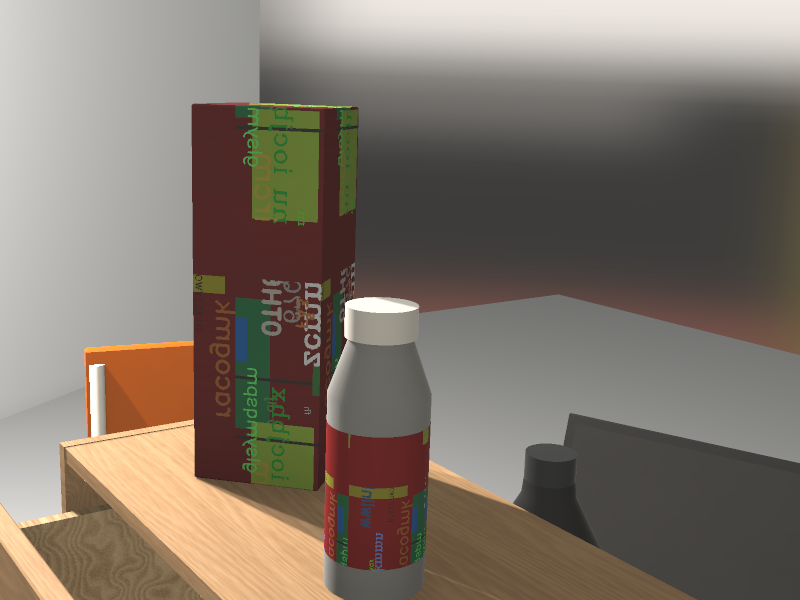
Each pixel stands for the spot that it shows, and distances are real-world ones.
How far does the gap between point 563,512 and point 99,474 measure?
0.257m

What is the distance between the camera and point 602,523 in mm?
950

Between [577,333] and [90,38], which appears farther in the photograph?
[577,333]

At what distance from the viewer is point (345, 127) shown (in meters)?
0.524

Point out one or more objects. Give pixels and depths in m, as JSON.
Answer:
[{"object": "box", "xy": [269, 284], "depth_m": 0.508}]

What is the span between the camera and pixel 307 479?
52.4cm

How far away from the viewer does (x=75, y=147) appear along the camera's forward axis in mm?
4280

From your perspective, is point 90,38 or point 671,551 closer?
point 671,551

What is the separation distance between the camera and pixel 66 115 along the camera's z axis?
4.207 m

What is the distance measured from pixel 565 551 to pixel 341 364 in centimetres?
14.7

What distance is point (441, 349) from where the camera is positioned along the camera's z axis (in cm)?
536.0

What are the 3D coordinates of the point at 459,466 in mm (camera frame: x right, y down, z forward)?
(218, 610, 3716)

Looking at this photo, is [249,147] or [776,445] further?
[776,445]

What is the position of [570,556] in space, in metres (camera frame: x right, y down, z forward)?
(0.078, 0.117, 0.462)

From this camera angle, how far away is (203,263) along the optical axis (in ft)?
1.682

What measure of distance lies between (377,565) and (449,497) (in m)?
0.119

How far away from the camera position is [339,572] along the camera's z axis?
1.364ft

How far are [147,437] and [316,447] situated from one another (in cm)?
13.0
